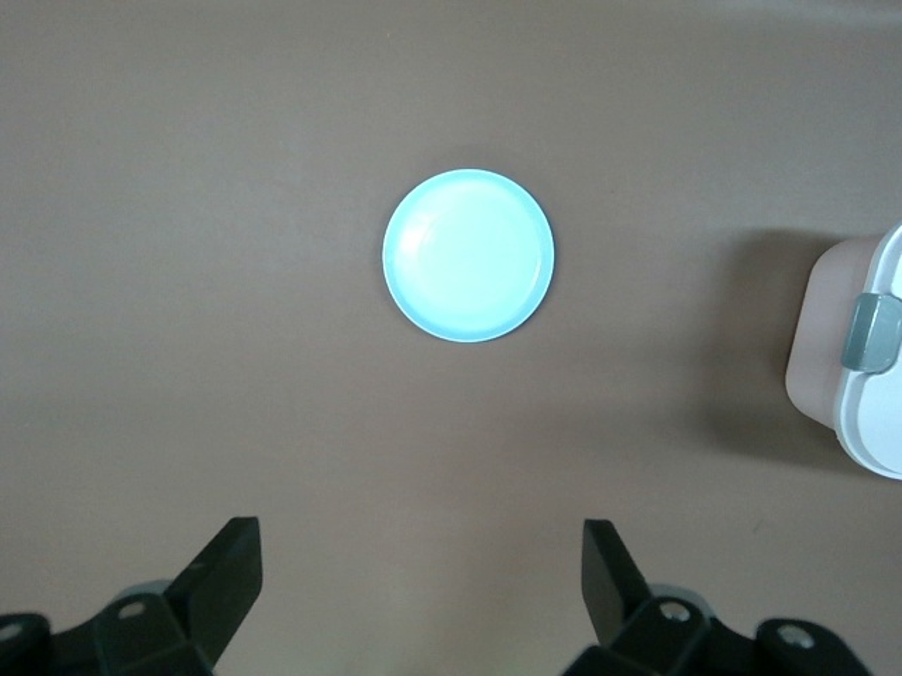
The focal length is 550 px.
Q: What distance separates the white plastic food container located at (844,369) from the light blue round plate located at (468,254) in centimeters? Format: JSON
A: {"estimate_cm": 37.1}
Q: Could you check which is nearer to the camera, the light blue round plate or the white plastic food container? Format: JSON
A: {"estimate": "white plastic food container"}
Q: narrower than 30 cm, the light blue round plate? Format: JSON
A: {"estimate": true}
